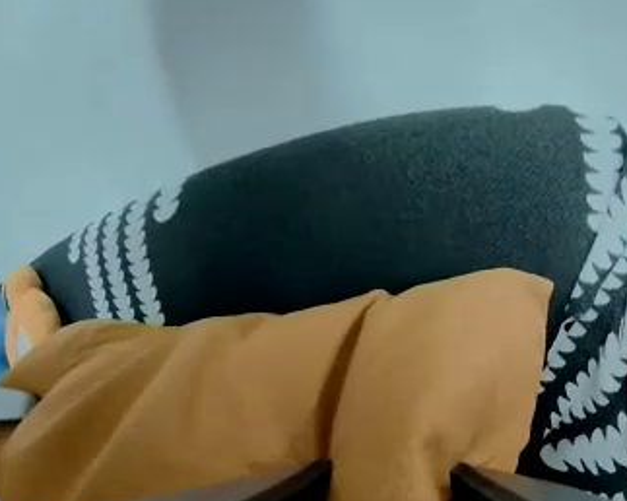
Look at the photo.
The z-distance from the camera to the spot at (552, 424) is 17.7 cm.
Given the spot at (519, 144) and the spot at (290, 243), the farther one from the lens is the spot at (290, 243).
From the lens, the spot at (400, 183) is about 25.1 cm away.
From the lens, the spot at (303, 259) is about 28.6 cm away.
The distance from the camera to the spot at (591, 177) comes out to 18.0 cm.
